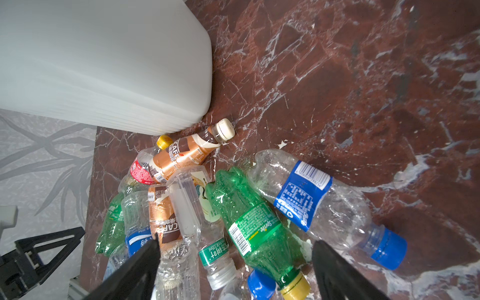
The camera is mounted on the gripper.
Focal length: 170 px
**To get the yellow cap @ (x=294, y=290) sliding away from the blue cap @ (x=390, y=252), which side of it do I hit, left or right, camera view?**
Right

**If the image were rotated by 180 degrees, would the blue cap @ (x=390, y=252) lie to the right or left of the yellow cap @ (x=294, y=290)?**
Left

